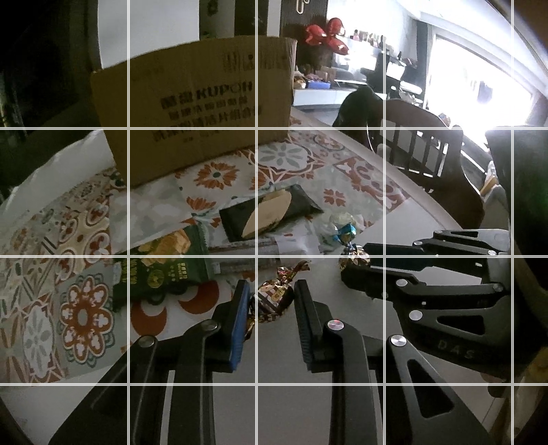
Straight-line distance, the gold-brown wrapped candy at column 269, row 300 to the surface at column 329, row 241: 89 mm.
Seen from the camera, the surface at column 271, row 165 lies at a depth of 244 mm.
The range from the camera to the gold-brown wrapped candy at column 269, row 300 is 111 mm.
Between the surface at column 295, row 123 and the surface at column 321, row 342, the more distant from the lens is the surface at column 295, row 123.
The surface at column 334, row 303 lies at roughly 143 mm from the camera.
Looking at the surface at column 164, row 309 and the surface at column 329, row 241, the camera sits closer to the surface at column 164, row 309.
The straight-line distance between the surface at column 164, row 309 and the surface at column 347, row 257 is 139 mm.
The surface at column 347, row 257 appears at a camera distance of 146 mm.
